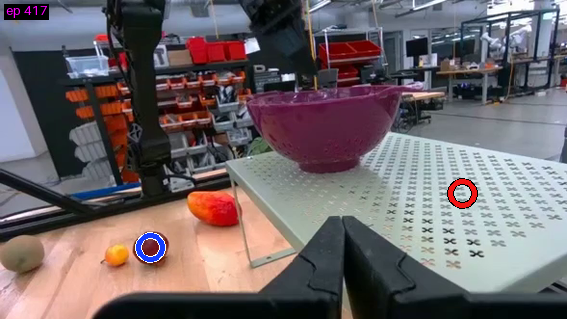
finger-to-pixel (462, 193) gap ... 0.15 m
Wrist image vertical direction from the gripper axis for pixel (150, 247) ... Down
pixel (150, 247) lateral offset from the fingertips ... 0.24 m to the left
